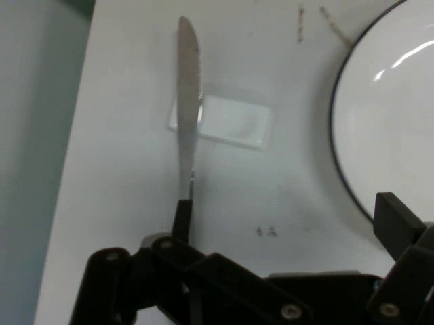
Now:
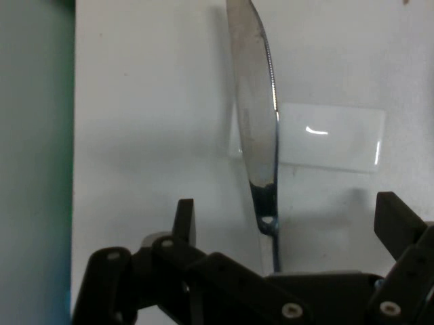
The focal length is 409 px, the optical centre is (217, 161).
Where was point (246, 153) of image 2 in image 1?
[179, 126]
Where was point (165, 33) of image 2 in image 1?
[144, 44]
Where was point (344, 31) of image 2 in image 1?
[256, 55]
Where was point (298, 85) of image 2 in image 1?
[222, 87]
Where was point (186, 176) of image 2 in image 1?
[141, 141]
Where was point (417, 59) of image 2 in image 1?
[298, 78]
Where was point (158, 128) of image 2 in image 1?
[129, 107]
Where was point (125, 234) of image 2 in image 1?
[96, 177]
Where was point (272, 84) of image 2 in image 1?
[200, 82]
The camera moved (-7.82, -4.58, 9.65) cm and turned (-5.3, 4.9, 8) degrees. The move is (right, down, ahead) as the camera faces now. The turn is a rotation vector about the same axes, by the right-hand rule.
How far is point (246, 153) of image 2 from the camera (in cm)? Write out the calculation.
Same point in image 1: (179, 126)
Lens distortion: small
Without the rotation = (179, 126) rotated by (5.3, -4.9, -8) degrees = (135, 95)
Parallax in x = 135 − 246 = -111 px
Pixels from centre = 135 − 217 = -82 px
Depth = (focal length × move right − pixels from centre × move ahead) / parallax = (409 × (-7.82) − (-82) × 9.65) / (-111) = (-3198.38 − (-791.3)) / (-111) = -2407.08 / (-111) = 21.7 cm
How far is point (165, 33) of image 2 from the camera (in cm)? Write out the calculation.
Same point in image 1: (144, 44)
Lens distortion: small
Without the rotation = (144, 44) rotated by (5.3, -4.9, -8) degrees = (85, 14)
Parallax in x = 85 − 165 = -80 px
Pixels from centre = 85 − 217 = -132 px
Depth = (focal length × move right − pixels from centre × move ahead) / parallax = (409 × (-7.82) − (-132) × 9.65) / (-80) = (-3198.38 − (-1273.8)) / (-80) = -1924.58 / (-80) = 24.1 cm
